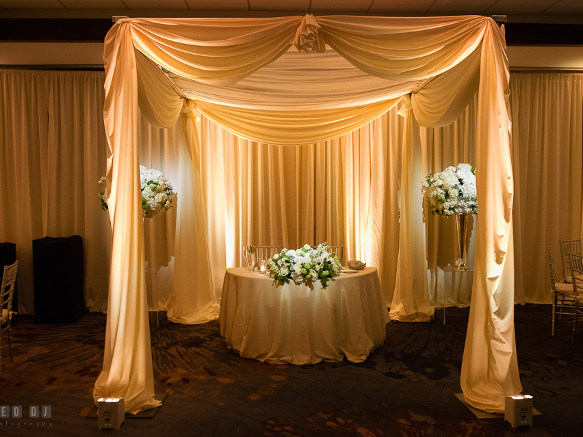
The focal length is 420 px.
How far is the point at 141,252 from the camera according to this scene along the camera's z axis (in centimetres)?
318

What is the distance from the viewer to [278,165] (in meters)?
6.46

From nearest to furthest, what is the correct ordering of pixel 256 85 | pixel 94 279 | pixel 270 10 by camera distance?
1. pixel 256 85
2. pixel 270 10
3. pixel 94 279

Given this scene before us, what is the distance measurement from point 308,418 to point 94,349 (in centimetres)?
279

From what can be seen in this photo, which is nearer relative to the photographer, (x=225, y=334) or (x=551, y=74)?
(x=225, y=334)

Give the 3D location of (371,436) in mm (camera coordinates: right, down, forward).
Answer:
(534, 1448, 2785)

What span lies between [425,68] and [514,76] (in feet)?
13.4

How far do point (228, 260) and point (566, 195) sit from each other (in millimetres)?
5411

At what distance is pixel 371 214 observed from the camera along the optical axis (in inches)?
253

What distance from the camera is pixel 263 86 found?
4494 mm

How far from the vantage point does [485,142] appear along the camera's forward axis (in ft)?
10.2

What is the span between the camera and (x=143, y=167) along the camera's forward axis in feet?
18.3

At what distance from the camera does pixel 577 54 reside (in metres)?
5.61

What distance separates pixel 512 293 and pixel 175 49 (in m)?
3.05

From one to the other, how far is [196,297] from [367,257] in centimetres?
258

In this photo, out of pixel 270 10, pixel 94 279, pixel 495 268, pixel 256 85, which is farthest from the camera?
pixel 94 279

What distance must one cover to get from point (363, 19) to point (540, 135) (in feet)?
15.6

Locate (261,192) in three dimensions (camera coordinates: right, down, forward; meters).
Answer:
(-0.46, -0.39, 6.43)

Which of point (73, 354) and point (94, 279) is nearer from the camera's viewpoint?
point (73, 354)

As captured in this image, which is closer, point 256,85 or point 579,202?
point 256,85

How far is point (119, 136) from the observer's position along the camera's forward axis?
3076 millimetres

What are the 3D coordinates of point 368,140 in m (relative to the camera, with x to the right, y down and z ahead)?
(1.20, -1.21, 6.53)

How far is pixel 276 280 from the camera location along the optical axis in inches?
159
